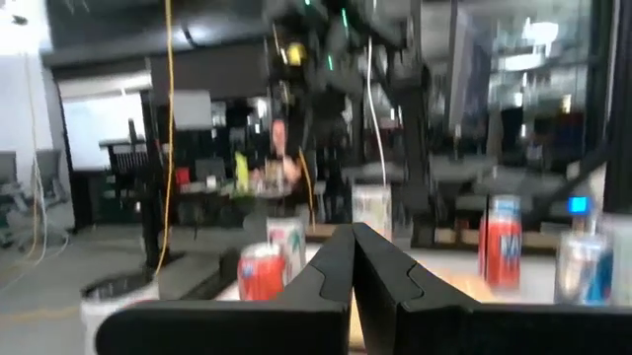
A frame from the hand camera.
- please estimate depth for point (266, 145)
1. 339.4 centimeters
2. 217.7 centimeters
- 1. 339.4 centimeters
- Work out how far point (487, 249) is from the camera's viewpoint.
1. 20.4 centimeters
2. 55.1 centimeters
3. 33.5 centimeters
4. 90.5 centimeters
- 2. 55.1 centimeters
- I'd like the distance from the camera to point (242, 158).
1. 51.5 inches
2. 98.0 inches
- 2. 98.0 inches
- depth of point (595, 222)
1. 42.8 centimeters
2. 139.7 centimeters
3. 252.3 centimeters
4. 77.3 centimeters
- 1. 42.8 centimeters
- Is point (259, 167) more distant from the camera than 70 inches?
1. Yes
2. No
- 1. Yes
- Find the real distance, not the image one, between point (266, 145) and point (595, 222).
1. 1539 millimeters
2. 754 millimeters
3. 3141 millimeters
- 3. 3141 millimeters
